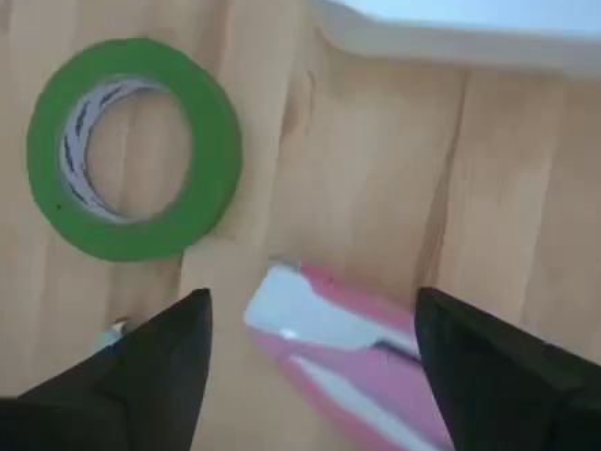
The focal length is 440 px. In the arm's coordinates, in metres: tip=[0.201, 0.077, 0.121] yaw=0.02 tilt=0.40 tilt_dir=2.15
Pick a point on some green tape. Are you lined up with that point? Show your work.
Green tape: at (120, 67)
Going straight down, the gripper lands at: (350, 262)
Gap right in the image ≈ -0.120 m
Gap up in the image ≈ 0.104 m
Image right, in the arm's axes = (cos(yaw), sin(yaw)) = (cos(0.02), sin(0.02)) = (1.000, 0.020)
Image up, in the arm's axes = (-sin(yaw), cos(yaw)) = (-0.020, 1.000)
Move = gap right × image right + gap up × image up = -0.120 × (1.000, 0.020) + 0.104 × (-0.020, 1.000) = (-0.122, 0.102) m
Goal = tip + move = (0.201, 0.077) + (-0.122, 0.102) = (0.079, 0.179) m
Length of the move = √((-0.122)² + 0.102²) = 0.159 m
Lined up (within 0.02 m)? 0.159 ≥ 0.02, so no
